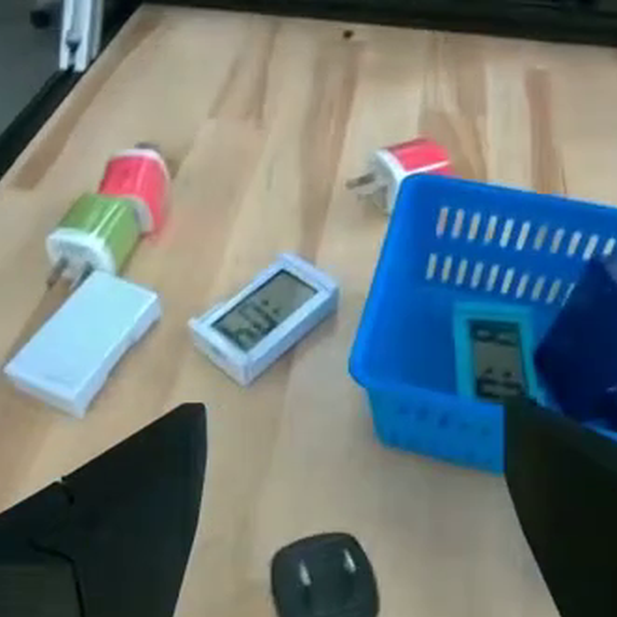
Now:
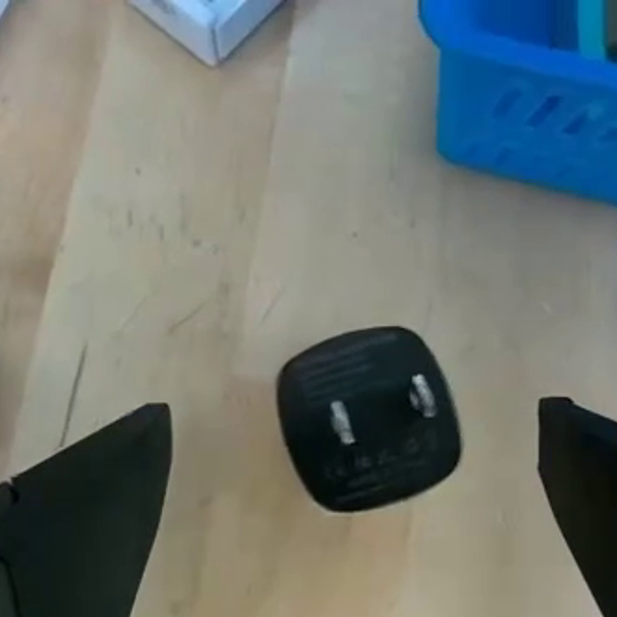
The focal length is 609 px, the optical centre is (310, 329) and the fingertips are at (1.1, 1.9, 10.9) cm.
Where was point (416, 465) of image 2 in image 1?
[353, 615]
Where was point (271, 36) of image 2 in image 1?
[277, 371]
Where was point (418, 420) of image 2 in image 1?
[353, 586]
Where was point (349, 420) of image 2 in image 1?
[307, 570]
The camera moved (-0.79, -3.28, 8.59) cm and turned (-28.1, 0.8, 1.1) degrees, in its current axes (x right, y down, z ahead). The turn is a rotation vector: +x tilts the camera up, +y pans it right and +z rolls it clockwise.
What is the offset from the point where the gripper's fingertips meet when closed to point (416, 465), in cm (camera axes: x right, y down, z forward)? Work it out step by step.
Same point in image 1: (353, 615)
Lens distortion: small
Without the rotation = (353, 615) rotated by (28.1, -0.8, -1.1) degrees = (343, 297)
Shift in y = 297 - 465 = -168 px
Pixels from centre = 297 - 329 = -32 px
Depth = (focal length * move down - pixels from centre * move ahead) / shift = (609 * (-3.28) - (-32) * 8.59) / (-168) = (-1997.52 - (-274.88)) / (-168) = -1722.64 / (-168) = 10.3 cm
Right of the camera = (x - centre x) * depth / focal length = (416 - 310) * 10.3 / 609 = 1.8 cm
Down from the camera = (y - centre y) * depth / focal length = (465 - 329) * 10.3 / 609 = 2.3 cm
From the fingertips = (right, down, depth) - fingertips = (1.8, 2.3, 10.3) - (1.1, 1.9, 10.9) = (0.7, 0.4, -0.6) cm
Would the fingertips close on that exact spot? yes
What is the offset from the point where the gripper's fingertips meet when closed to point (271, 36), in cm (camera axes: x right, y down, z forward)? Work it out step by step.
Same point in image 1: (277, 371)
Lens distortion: small
Without the rotation = (277, 371) rotated by (28.1, -0.8, -1.1) degrees = (263, 57)
Shift in y = 57 - 36 = 21 px
Pixels from centre = 57 - 329 = -272 px
Depth = (focal length * move down - pixels from centre * move ahead) / shift = (609 * (-3.28) - (-272) * 8.59) / 21 = (-1997.52 - (-2336.48)) / 21 = 338.96 / 21 = 16.1 cm
Right of the camera = (x - centre x) * depth / focal length = (271 - 310) * 16.1 / 609 = -1.0 cm
Down from the camera = (y - centre y) * depth / focal length = (36 - 329) * 16.1 / 609 = -7.7 cm
From the fingertips = (right, down, depth) - fingertips = (-1.0, -7.7, 16.1) - (1.1, 1.9, 10.9) = (-2.1, -9.6, 5.2) cm
Would the fingertips close on that exact spot? no
